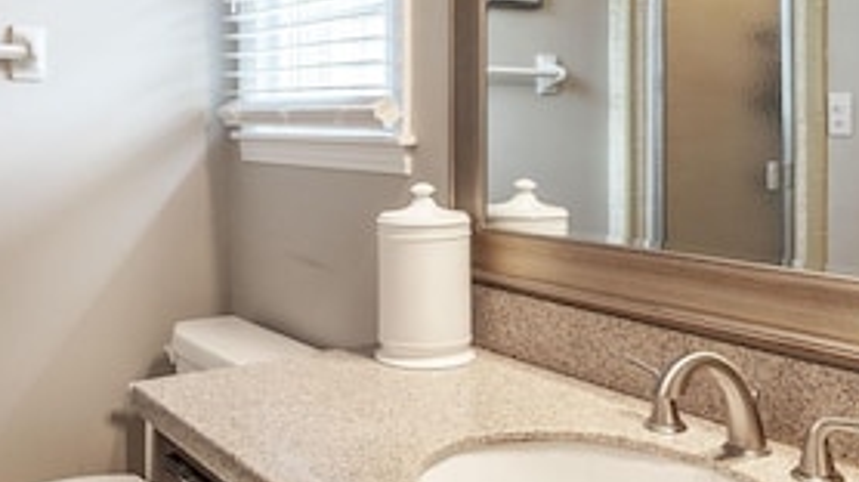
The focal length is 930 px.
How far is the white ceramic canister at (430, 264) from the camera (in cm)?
151.2
